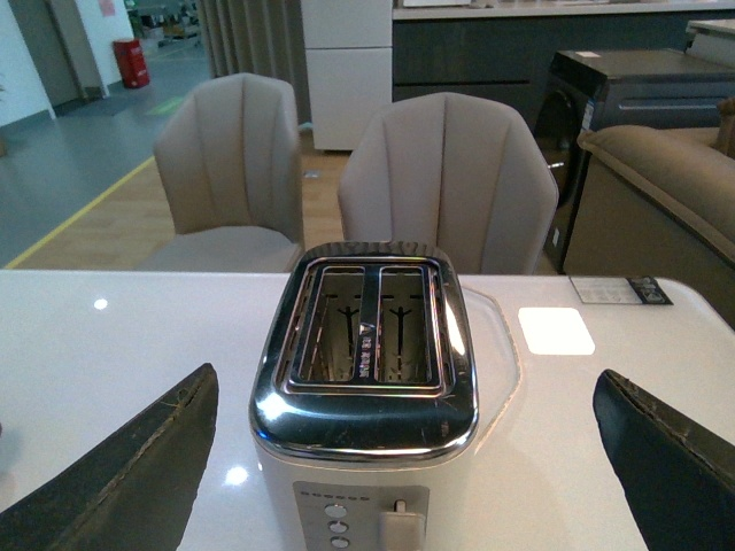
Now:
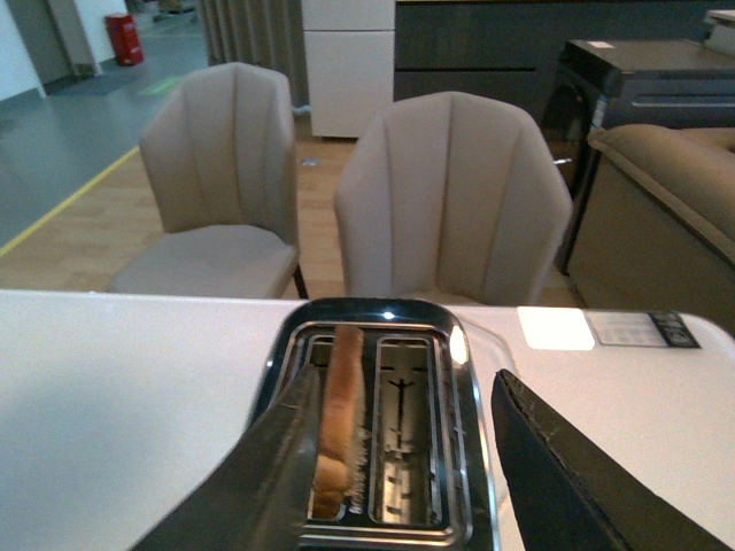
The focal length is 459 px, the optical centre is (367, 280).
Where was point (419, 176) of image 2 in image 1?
[416, 169]
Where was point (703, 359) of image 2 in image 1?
[674, 313]
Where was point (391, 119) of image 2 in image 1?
[389, 118]
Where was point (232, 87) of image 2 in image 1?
[240, 96]
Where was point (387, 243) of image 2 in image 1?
[388, 234]
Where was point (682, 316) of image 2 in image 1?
[657, 279]
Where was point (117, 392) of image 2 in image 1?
[146, 350]
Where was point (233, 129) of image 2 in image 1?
[242, 134]
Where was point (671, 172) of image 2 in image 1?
[654, 167]
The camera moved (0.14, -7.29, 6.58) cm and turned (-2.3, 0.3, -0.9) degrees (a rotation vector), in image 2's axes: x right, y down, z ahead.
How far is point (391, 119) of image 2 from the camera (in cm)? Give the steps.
In image 1: (389, 118)
Lens distortion: small
Without the rotation = (389, 118) rotated by (2.3, -0.3, 0.9) degrees = (390, 97)
Parallax in y = 97 − 119 = -22 px
Pixels from centre = 97 − 280 = -183 px
Depth = (focal length × move down − pixels from centre × move ahead) / parallax = (459 × (-7.29) − (-183) × 6.58) / (-22) = (-3346.11 − (-1204.14)) / (-22) = -2141.97 / (-22) = 97.4 cm
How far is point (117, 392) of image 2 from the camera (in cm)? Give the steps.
In image 1: (146, 350)
Lens distortion: small
Without the rotation = (146, 350) rotated by (2.3, -0.3, 0.9) degrees = (143, 328)
Parallax in y = 328 − 392 = -64 px
Pixels from centre = 328 − 280 = 48 px
Depth = (focal length × move down − pixels from centre × move ahead) / parallax = (459 × (-7.29) − 48 × 6.58) / (-64) = (-3346.11 − 315.84) / (-64) = -3661.95 / (-64) = 57.2 cm
